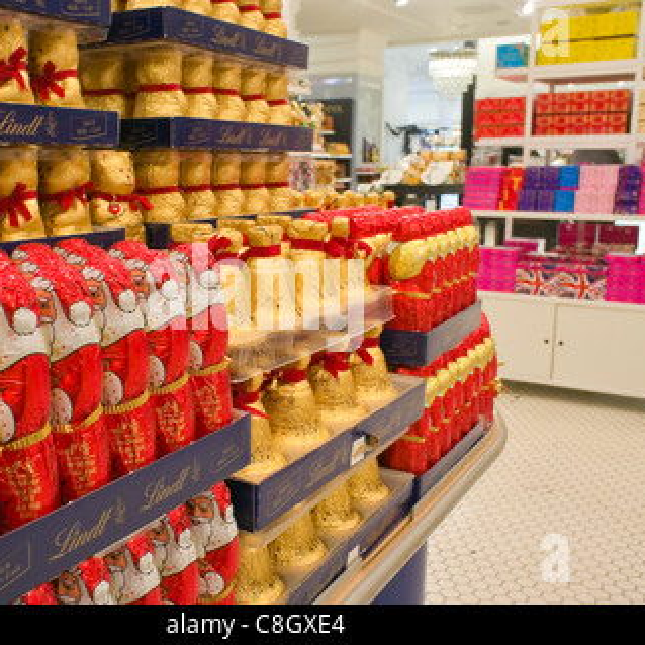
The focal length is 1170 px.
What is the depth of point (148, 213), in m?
1.523
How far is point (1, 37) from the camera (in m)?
1.257
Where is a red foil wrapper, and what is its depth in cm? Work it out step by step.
Position in the image: (13, 397)
Endpoints: (1, 263), (27, 522)
Size in pixels = √((27 - 1)² + (522 - 263)²) = 260 px
Actual size ≈ 19.7 cm
Depth = focal length · actual size / size in pixels = 1170 · 19.7 / 260 = 88.7 cm
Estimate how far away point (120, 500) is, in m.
0.934
